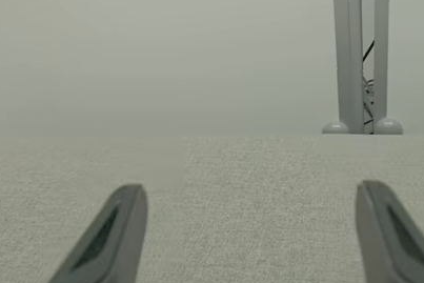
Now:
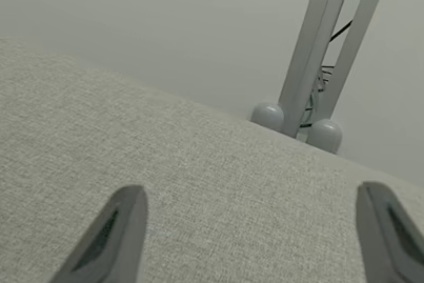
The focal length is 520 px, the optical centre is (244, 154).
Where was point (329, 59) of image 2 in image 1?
[368, 73]
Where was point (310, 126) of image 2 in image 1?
[374, 127]
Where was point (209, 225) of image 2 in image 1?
[319, 195]
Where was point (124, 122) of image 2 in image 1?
[240, 158]
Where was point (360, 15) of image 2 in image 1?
[379, 27]
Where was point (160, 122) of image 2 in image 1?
[262, 151]
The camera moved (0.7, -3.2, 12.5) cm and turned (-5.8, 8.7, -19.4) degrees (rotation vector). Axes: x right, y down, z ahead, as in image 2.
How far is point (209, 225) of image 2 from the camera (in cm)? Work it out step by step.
Match in image 1: (319, 195)
Lens distortion: small
With the camera's turn undone = (319, 195) rotated by (5.8, -8.7, 19.4) degrees = (232, 152)
Disparity in y = 152 - 225 = -73 px
Pixels from centre = 152 - 154 = -2 px
Depth = (focal length · move down - pixels from centre · move ahead) / disparity = (520 · (-3.2) - (-2) · 12.5) / (-73) = (-1664 - (-25)) / (-73) = -1639 / (-73) = 22.5 cm
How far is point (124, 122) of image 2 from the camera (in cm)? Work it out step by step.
Match in image 1: (240, 158)
Lens distortion: small
With the camera's turn undone = (240, 158) rotated by (5.8, -8.7, 19.4) degrees = (169, 91)
Disparity in x = 169 - 124 = 45 px
Pixels from centre = 169 - 244 = -75 px
Depth = (focal length · move right - pixels from centre · move ahead) / disparity = (520 · 0.7 - (-75) · 12.5) / 45 = (364 - (-937.5)) / 45 = 1301.5 / 45 = 28.9 cm
